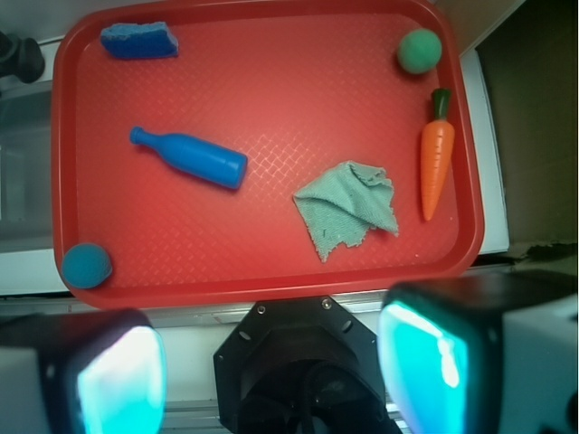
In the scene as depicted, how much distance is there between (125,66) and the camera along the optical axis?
0.986 ft

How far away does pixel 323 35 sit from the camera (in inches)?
12.08

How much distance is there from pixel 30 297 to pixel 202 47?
0.314 m

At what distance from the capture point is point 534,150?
0.868 feet

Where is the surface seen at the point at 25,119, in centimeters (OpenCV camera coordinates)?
(-26.9, -11.0, 29.7)

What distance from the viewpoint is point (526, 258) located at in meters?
0.287

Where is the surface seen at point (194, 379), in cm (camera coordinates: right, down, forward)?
(-7.9, 15.3, 28.3)

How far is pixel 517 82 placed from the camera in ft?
0.889

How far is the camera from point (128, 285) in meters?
0.288

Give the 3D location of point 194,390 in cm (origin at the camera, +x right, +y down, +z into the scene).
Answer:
(-7.9, 16.4, 28.2)

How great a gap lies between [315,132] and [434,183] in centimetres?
12.7

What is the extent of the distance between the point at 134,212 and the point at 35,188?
0.372 feet

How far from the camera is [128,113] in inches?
11.71

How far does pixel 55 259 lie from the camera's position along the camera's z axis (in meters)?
0.275

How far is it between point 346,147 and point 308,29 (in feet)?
0.442

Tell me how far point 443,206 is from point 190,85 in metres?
0.287

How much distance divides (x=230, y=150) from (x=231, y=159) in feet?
0.045

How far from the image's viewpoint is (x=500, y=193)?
30.2 centimetres
